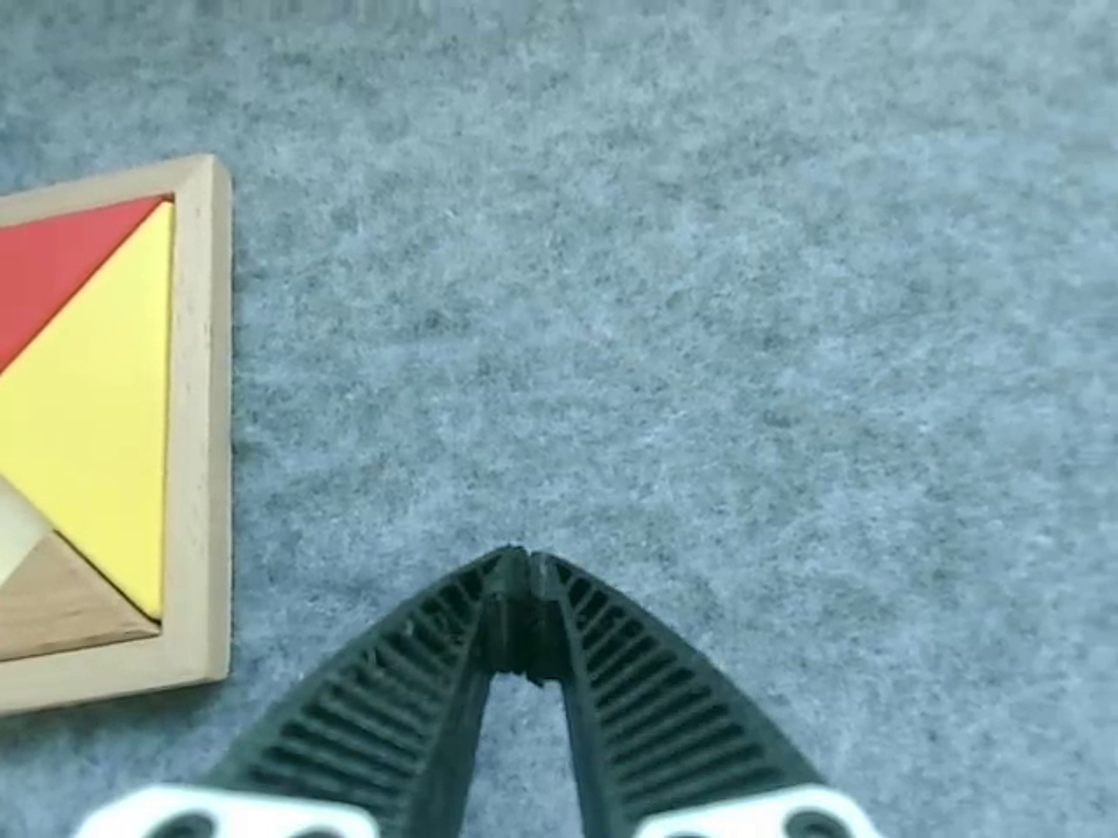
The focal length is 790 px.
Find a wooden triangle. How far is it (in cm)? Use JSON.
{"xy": [60, 606], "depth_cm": 15.4}
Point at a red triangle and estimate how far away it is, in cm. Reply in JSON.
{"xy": [48, 257], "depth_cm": 18.2}
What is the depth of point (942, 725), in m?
0.137
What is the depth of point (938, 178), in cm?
16.8
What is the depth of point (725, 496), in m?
0.154
